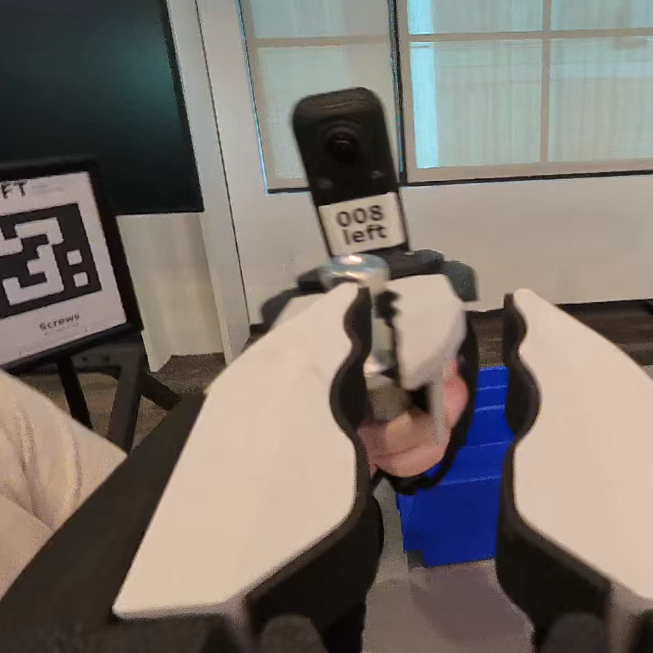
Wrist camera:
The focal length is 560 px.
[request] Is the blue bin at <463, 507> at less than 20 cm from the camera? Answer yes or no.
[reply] No
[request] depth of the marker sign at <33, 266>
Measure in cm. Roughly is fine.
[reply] 98
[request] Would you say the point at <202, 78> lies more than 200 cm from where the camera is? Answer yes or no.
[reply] Yes
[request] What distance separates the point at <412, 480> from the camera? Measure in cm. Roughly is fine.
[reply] 28
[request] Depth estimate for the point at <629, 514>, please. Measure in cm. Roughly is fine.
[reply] 7
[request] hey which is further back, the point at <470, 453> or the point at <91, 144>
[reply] point at <91, 144>
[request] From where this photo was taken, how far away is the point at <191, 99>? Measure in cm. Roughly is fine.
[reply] 264
